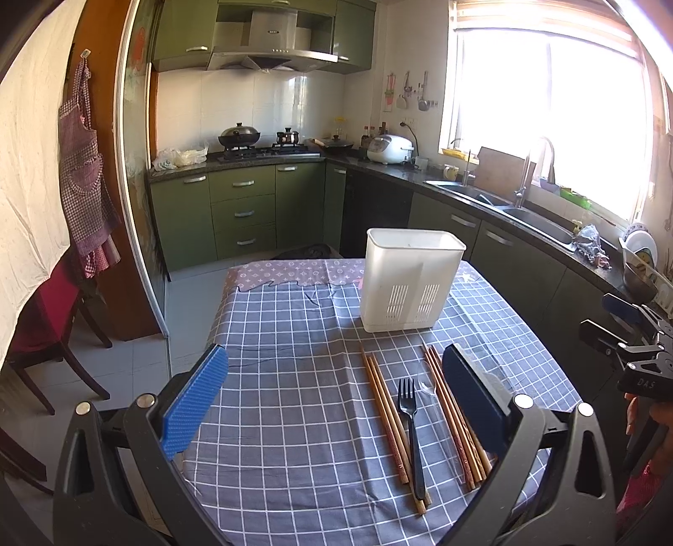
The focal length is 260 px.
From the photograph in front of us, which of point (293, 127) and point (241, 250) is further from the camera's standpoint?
point (293, 127)

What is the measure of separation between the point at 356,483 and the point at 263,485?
0.098m

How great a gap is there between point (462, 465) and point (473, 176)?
1.544 meters

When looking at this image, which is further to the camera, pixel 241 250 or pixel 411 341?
pixel 241 250

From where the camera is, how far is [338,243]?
1.973 meters

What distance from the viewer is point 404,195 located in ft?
4.110

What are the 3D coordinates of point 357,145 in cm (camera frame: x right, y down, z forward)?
(20.4, -113.5, 204.8)

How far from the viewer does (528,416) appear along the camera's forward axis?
5.4cm

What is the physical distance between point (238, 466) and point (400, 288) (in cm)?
31.7

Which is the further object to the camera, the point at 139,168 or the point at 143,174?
the point at 143,174

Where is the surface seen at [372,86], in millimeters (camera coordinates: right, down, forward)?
(331, -1641, 1790)

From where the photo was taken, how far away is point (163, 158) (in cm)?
138.2

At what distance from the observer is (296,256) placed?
2.038 m

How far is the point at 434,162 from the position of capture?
1.622m

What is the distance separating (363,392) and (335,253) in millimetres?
1764

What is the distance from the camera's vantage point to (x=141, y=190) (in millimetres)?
1119

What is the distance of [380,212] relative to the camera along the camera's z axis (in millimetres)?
1463

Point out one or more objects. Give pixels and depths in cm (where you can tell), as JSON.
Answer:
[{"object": "white slotted utensil holder", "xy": [410, 279], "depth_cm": 35.9}, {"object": "black plastic fork", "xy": [410, 429], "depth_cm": 26.6}, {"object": "clear plastic spoon", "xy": [427, 384]}, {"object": "red chair", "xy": [38, 319]}, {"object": "blue checked tablecloth", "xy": [286, 391], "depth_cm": 31.0}]
